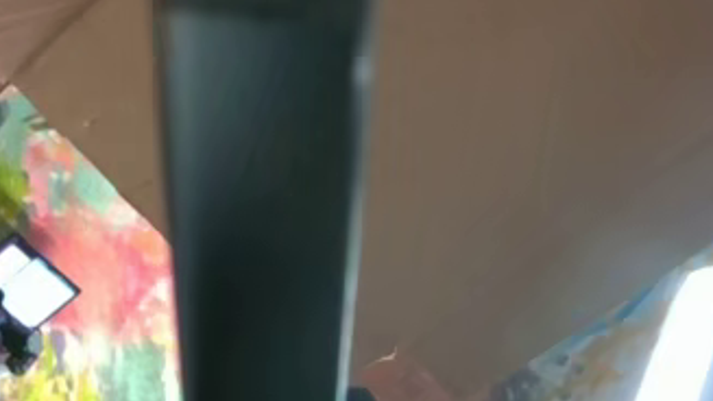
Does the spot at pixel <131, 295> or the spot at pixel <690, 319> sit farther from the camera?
the spot at pixel <131, 295>
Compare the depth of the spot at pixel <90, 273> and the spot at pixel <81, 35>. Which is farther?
the spot at pixel <90, 273>
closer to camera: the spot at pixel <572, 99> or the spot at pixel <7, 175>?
the spot at pixel <572, 99>
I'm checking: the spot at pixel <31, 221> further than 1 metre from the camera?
yes
